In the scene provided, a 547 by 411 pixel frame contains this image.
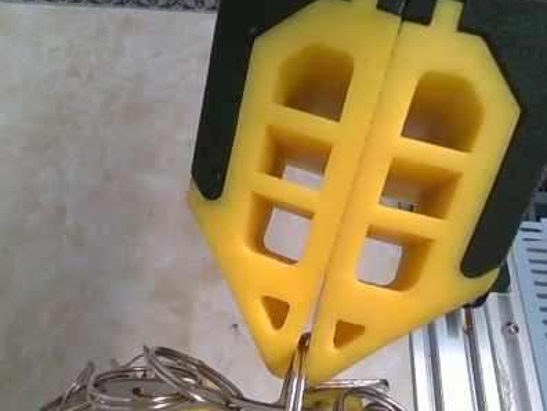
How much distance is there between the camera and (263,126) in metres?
0.087

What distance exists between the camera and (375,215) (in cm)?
8.7

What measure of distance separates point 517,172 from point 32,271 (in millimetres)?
414

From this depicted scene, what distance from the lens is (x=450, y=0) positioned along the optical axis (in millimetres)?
77

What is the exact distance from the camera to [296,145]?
92mm

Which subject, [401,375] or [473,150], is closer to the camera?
[473,150]

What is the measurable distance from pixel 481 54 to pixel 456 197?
0.82 inches

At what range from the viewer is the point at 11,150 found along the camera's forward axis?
0.502 meters

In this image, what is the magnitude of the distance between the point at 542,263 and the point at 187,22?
1.455ft

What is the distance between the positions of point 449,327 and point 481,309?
3.1cm

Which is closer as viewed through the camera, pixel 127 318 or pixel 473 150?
pixel 473 150

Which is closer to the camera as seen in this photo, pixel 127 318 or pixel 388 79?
pixel 388 79

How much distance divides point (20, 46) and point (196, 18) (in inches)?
7.59

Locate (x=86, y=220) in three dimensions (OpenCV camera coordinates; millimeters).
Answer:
(-156, 13, 454)

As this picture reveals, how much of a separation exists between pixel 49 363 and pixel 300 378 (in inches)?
13.17

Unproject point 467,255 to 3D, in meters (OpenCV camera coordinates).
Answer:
(0.031, 0.008, 0.085)

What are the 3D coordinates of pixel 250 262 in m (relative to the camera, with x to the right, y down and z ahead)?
(-0.004, 0.010, 0.093)

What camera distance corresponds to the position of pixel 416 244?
0.092 metres

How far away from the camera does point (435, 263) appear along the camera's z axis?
8.7 cm

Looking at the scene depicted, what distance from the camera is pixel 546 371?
14.86 inches

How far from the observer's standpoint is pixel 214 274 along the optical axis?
16.69 inches

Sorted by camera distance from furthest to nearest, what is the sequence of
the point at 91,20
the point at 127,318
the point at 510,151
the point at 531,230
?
the point at 91,20 > the point at 531,230 > the point at 127,318 > the point at 510,151

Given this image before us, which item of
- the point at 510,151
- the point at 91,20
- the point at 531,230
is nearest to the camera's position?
the point at 510,151
